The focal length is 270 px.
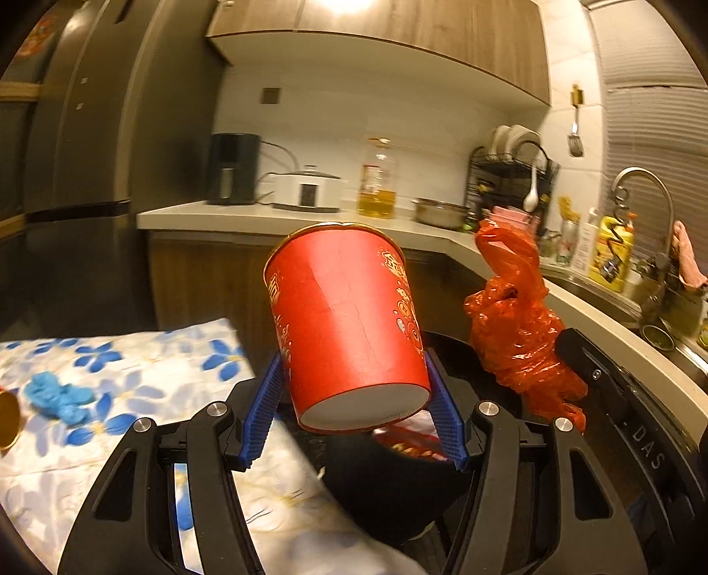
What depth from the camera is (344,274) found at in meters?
0.107

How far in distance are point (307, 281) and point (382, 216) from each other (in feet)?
3.369

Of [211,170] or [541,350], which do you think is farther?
[211,170]

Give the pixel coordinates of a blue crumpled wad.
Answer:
(58, 394)

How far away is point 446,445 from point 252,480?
0.724ft

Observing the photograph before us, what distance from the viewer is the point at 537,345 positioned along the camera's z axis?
5.25 inches

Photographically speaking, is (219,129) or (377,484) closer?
(377,484)

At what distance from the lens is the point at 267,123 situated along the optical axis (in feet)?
3.541

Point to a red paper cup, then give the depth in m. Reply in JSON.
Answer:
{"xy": [350, 327], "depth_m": 0.092}

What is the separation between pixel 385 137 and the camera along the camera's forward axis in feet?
3.821

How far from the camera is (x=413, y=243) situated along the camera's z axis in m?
0.774

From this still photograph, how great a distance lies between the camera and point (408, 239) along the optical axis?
76.9 centimetres

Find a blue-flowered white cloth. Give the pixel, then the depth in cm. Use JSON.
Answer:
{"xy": [146, 367], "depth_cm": 30.6}

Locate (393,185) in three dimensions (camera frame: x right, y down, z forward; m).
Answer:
(0.171, -0.431, 1.065)

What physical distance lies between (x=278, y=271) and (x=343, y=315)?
42 mm

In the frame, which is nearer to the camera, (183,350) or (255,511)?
(255,511)

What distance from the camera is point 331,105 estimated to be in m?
1.083

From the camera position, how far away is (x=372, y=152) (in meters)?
1.010

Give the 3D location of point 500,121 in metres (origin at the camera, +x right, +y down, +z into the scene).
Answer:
(0.825, -0.934, 1.142)

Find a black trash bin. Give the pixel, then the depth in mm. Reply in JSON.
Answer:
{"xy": [398, 496], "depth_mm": 200}

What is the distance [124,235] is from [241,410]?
853mm
